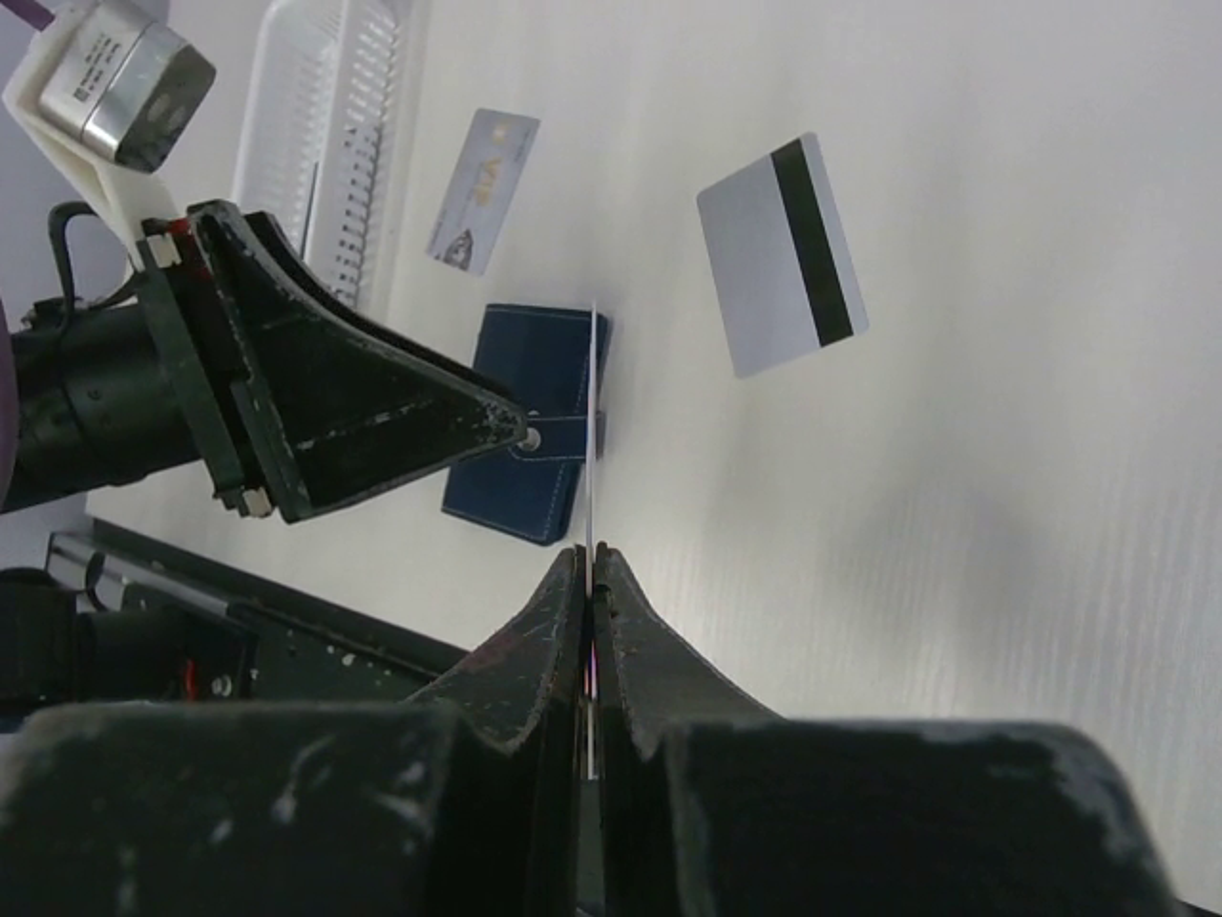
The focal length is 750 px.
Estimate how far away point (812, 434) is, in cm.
27.3
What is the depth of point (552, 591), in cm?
11.5
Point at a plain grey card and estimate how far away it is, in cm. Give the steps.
Location: (774, 234)
Opposite edges: (712, 273), (845, 236)
Apparent size = sqrt((845 - 712)**2 + (273 - 236)**2) = 138 px
Actual size ~ 5.4 cm
Depth = focal length * actual size / apparent size = 750 * 5.4 / 138 = 29.3 cm
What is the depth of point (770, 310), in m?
0.288
